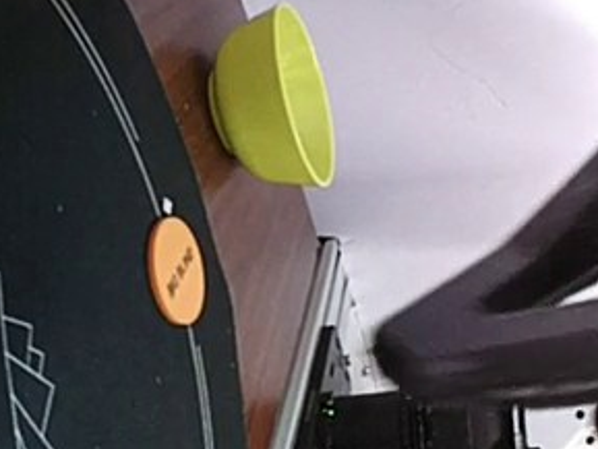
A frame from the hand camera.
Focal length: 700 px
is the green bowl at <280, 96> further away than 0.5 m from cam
nope
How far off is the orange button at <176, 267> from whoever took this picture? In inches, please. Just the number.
12.1
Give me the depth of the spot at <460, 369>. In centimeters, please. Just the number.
8.1
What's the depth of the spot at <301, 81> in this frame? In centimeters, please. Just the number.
45.9
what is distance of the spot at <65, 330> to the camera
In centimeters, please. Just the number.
22.2
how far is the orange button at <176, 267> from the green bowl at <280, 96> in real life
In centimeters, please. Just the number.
11.1
